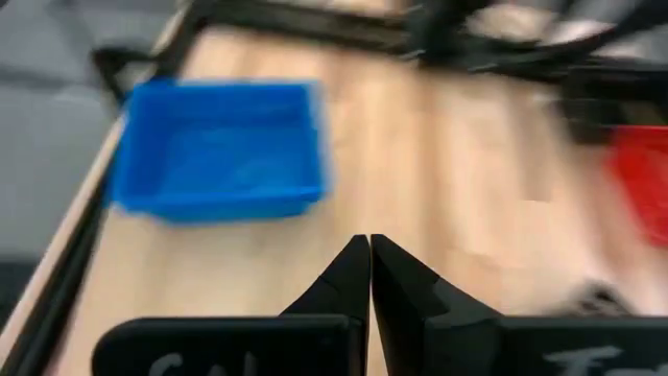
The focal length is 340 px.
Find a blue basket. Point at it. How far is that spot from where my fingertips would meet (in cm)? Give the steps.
Where the fingertips would meet: pixel (368, 250), depth ≈ 11.0 cm
Blue basket: pixel (218, 151), depth ≈ 31.8 cm
Forward = object depth − fingertip depth = 31.8 − 11.0 = 20.8 cm
Right of the fingertips ≈ -12.2 cm
Down from the fingertips ≈ -5.6 cm
Total distance = √(forward² + right² + down²) = √(20.8² + (-12.2)² + (-5.6)²) = 24.8 cm
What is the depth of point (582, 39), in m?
0.467
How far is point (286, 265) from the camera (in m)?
0.297
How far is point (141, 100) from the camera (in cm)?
28.1
